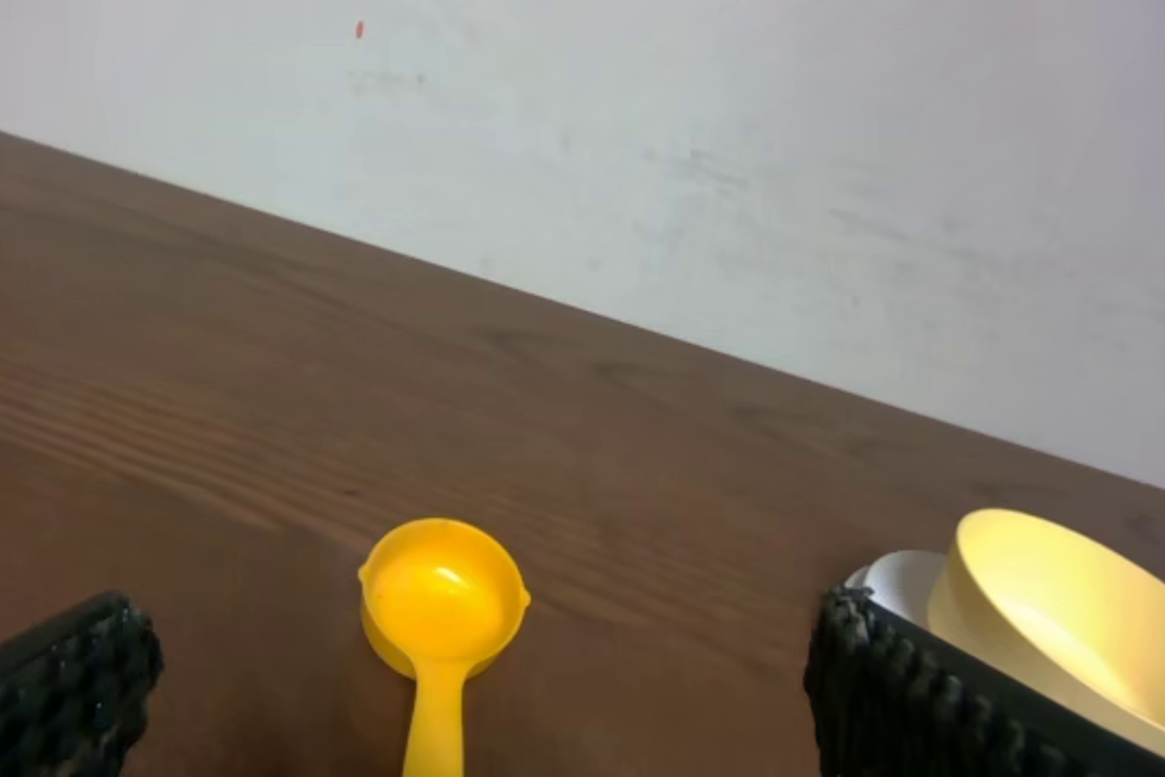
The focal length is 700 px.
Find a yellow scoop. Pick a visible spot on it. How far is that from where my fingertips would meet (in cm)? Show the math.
Where the fingertips would meet: at (480, 637), depth ≈ 9.5 cm
Yellow scoop: at (447, 601), depth ≈ 30.4 cm
Forward = object depth − fingertip depth = 30.4 − 9.5 = 20.9 cm
Right of the fingertips ≈ -1.7 cm
Down from the fingertips ≈ 5.8 cm
Total distance = √(forward² + right² + down²) = √(20.9² + (-1.7)² + 5.8²) = 21.8 cm
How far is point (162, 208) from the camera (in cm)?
56.3
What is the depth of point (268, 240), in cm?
56.4
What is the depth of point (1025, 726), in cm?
6.3
